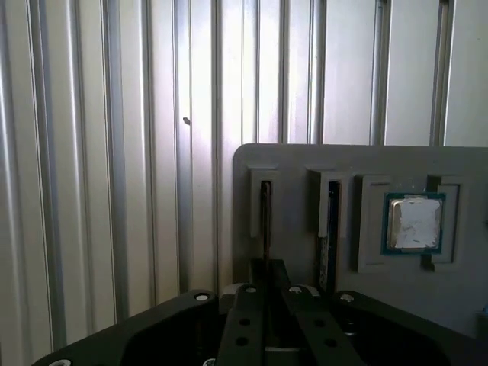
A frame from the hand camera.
Question: the depth at the square processor chip at (412, 216)?
a: 302 mm
b: 534 mm
c: 96 mm
d: 171 mm
Answer: d

Question: How much jaw opening does the square processor chip at (412, 216) require?
a: 9 mm
b: 35 mm
c: 18 mm
Answer: b

